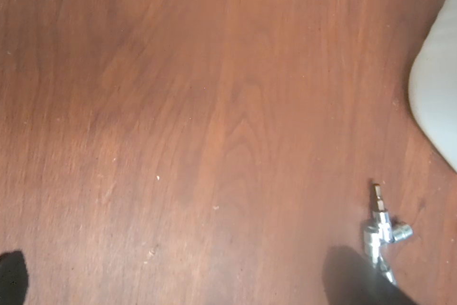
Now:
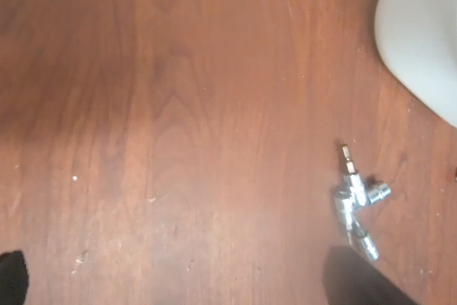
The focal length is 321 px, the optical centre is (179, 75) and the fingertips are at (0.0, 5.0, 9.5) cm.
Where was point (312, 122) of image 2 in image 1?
[350, 160]
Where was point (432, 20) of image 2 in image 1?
out of view
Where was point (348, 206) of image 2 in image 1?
[376, 240]
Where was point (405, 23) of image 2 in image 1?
[438, 84]
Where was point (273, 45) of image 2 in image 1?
[326, 87]
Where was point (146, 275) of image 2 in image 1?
[203, 276]
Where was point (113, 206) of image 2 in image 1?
[184, 208]
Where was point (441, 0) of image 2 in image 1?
out of view
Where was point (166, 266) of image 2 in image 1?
[220, 270]
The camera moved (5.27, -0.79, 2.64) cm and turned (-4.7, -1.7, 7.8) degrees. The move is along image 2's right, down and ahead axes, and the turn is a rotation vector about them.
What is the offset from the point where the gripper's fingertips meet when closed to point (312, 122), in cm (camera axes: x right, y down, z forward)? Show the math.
In image 1: (350, 160)
Lens distortion: small
With the camera's turn undone = (350, 160) rotated by (4.7, 1.7, -7.8) degrees = (368, 109)
Shift in x = 368 - 312 = 56 px
Pixels from centre = 368 - 179 = 189 px
Depth = (focal length * move right - pixels from centre * move ahead) / shift = (321 * 5.27 - 189 * 2.64) / 56 = (1691.67 - 498.96) / 56 = 1192.71 / 56 = 21.3 cm
Right of the camera ≈ 8.8 cm
Down from the camera ≈ 2.9 cm
From the fingertips = (right, down, depth) - fingertips = (8.8, 2.9, 21.3) - (0.0, 5.0, 9.5) = (8.8, -2.1, 11.8) cm
Between the fingers? no
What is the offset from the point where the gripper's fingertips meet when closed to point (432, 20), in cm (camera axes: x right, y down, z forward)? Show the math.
In image 1: out of view, so can't triangulate
Depth by eye ≈ 18.2 cm
Right of the camera = (x - centre x) * depth / focal length = (432 - 179) * 18.2 / 321 = 14.3 cm
Down from the camera = (y - centre y) * depth / focal length = (20 - 75) * 18.2 / 321 = -3.1 cm
From the fingertips = (right, down, depth) - fingertips = (14.3, -3.1, 18.2) - (0.0, 5.0, 9.5) = (14.3, -8.1, 8.7) cm
Between the fingers? no
